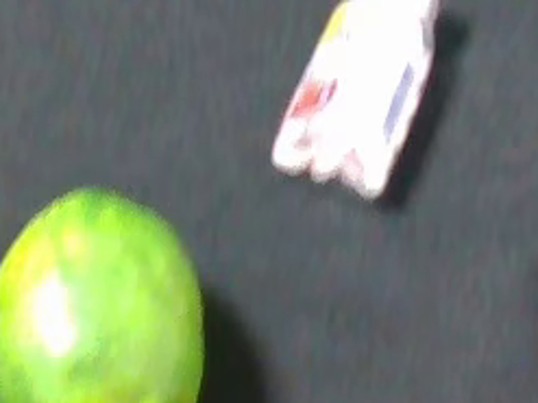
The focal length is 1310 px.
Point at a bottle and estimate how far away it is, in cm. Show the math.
Pixel: (358, 96)
Endpoints: (317, 45), (424, 89)
Size in the image = √((424 - 317)² + (89 - 45)²) = 116 px
Physical size ≈ 4.0 cm
Depth = focal length × physical size / size in the image = 1310 × 4.0 / 116 = 45.2 cm
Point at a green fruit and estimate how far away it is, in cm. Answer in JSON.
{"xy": [90, 319], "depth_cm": 35.7}
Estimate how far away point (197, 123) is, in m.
0.458
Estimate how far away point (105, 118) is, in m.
0.459
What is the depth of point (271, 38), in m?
0.478
